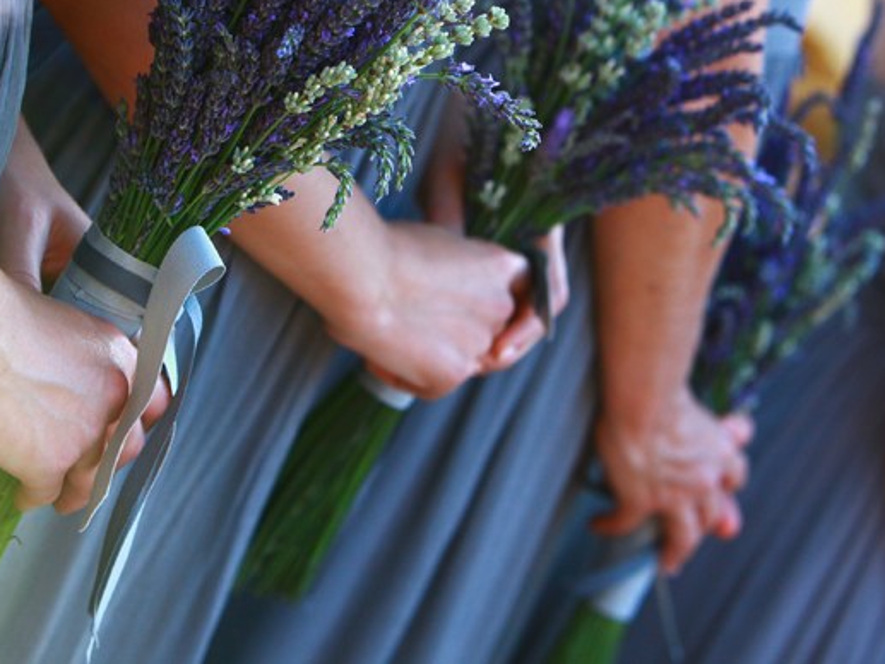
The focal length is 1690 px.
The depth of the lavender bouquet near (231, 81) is 69.0 centimetres.
